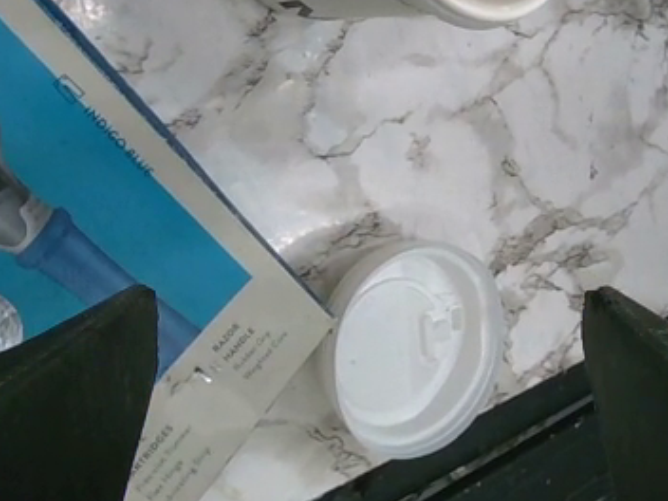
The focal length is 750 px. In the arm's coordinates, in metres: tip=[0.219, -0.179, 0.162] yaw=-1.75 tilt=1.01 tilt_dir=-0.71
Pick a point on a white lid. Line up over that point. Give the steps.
White lid: at (410, 355)
Where the gripper would land: (153, 249)
Error right in the picture ≈ 0.117 m
Error up in the picture ≈ -0.056 m
Picture right, in the arm's axes = (cos(yaw), sin(yaw)) = (cos(-1.75), sin(-1.75)) = (-0.178, -0.984)
Picture up, in the arm's axes = (-sin(yaw), cos(yaw)) = (0.984, -0.178)
Move = error right × picture right + error up × picture up = 0.117 × (-0.178, -0.984) + (-0.056) × (0.984, -0.178) = (-0.076, -0.105) m
New position = tip + move = (0.219, -0.179) + (-0.076, -0.105) = (0.143, -0.284) m
Length of the move = √((-0.076)² + (-0.105)²) = 0.130 m
Already lined up (within 0.02 m)? 0.130 ≥ 0.02, so no
